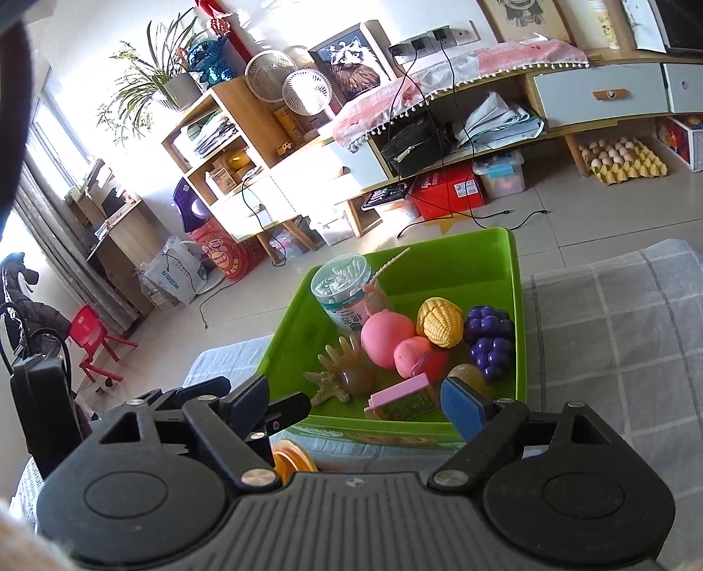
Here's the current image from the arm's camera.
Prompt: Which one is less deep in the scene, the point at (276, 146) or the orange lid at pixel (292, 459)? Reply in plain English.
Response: Of the two, the point at (276, 146) and the orange lid at pixel (292, 459), the one nearest the camera is the orange lid at pixel (292, 459).

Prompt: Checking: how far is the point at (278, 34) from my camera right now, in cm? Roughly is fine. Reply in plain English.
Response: Seen from the camera, the point at (278, 34) lies at a depth of 93 cm.

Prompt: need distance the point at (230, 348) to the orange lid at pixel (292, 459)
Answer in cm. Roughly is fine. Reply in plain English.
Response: The distance separating the point at (230, 348) and the orange lid at pixel (292, 459) is roughly 33 cm.

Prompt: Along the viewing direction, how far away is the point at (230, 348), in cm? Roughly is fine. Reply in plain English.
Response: The point at (230, 348) lies at roughly 53 cm from the camera.

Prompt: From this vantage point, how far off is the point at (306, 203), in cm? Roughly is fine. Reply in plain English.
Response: The point at (306, 203) has a depth from the camera of 119 cm.

